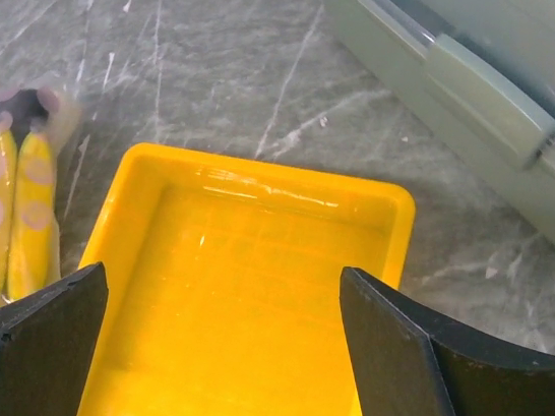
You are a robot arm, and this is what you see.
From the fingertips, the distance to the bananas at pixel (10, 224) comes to 27.3 centimeters.
